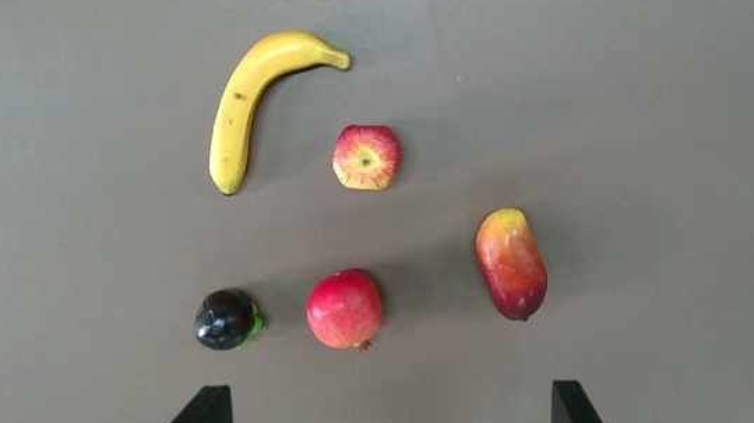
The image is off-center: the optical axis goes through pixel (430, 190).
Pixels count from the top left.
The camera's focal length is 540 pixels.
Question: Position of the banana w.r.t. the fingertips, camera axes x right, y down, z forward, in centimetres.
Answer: (-12.9, -19.4, 35.1)

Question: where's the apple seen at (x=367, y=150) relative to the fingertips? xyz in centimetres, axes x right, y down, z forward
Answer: (-4.8, -10.0, 34.7)

